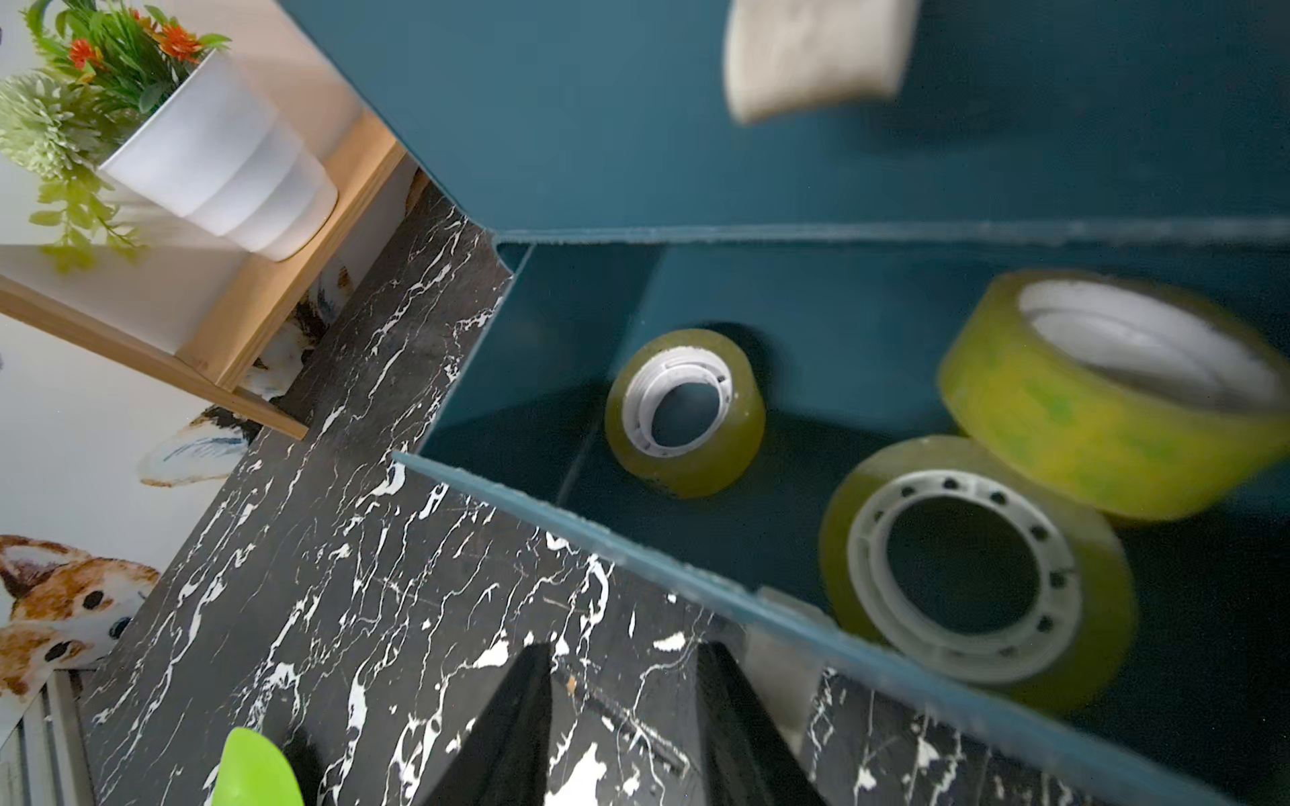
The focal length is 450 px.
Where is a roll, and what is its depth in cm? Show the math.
Position in the image: (647, 457)
Edges: (649, 483), (728, 338)
Size in pixels = √((728 - 649)² + (483 - 338)²) = 165 px
Actual size ≈ 5.4 cm
Depth = focal length · actual size / size in pixels = 450 · 5.4 / 165 = 14.7 cm
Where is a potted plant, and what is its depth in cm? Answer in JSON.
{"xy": [141, 110], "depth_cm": 33.1}
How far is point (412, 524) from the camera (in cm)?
30.8
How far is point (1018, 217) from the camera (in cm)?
6.1
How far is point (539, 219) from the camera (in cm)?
11.3
